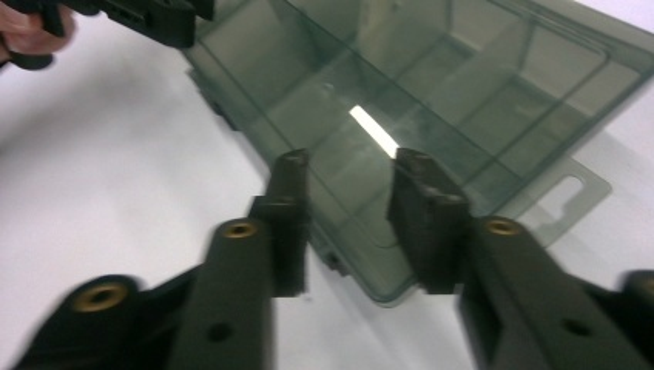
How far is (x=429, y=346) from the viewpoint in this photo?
13.8 cm

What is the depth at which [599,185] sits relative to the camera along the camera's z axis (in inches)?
4.45

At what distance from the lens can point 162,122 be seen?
0.806 feet

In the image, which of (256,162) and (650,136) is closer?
(650,136)

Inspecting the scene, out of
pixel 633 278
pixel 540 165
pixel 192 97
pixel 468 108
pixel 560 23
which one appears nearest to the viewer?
pixel 633 278

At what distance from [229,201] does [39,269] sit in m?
0.148

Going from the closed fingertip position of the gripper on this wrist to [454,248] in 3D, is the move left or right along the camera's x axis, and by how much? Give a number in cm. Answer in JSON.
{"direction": "right", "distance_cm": 2.2}

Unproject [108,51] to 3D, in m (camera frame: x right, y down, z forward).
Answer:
(-0.203, -0.126, 0.311)

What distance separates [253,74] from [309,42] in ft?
0.127

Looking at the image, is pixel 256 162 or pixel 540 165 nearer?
pixel 540 165

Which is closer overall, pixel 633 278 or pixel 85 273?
pixel 633 278

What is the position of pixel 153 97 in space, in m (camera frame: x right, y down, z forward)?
(-0.135, -0.069, 0.261)

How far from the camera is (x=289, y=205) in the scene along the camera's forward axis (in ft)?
0.259

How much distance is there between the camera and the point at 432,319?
0.465ft

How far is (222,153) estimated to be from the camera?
21.5 cm

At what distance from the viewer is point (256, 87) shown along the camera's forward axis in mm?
200

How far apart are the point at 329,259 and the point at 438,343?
5.7 centimetres

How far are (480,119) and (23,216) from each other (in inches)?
12.79

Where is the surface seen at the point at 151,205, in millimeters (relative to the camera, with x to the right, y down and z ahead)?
(-113, 13, 216)

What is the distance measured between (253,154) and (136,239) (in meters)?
0.091

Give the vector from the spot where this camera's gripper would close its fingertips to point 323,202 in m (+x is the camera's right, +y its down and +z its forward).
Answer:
(-0.010, -0.002, 0.020)

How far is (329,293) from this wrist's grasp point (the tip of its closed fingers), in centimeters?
6.4

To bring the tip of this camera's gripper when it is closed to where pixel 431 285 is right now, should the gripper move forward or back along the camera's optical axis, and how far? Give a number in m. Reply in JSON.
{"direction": "back", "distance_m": 0.028}

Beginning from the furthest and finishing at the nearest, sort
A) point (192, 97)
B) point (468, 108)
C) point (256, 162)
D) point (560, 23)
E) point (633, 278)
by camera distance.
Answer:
point (192, 97) > point (256, 162) > point (468, 108) > point (560, 23) > point (633, 278)

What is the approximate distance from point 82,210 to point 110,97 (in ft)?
0.335

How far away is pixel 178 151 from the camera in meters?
0.228

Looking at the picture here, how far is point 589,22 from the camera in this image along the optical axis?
0.131 metres
